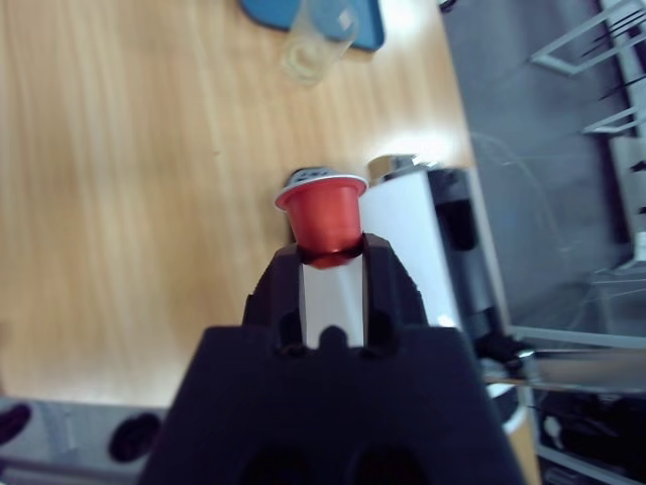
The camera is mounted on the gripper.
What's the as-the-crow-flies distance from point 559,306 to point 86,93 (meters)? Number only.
2.62

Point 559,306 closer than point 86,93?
Nope.

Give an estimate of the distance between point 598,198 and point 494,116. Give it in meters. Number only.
1.46

